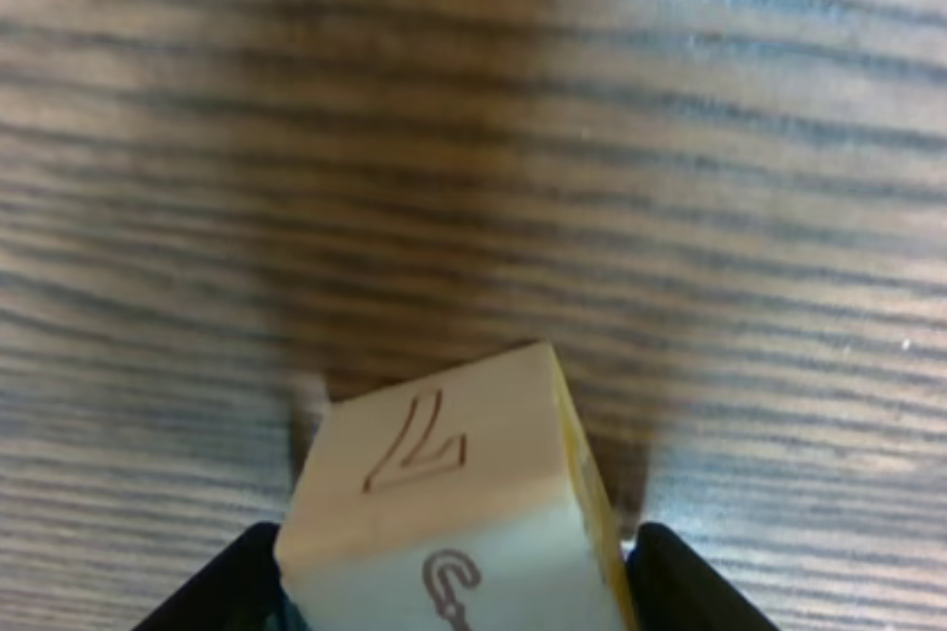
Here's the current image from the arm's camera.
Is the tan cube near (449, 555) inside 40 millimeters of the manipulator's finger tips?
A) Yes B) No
A)
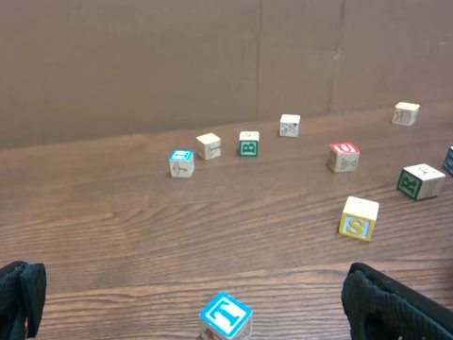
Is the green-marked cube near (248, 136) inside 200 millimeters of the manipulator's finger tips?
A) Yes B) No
B)
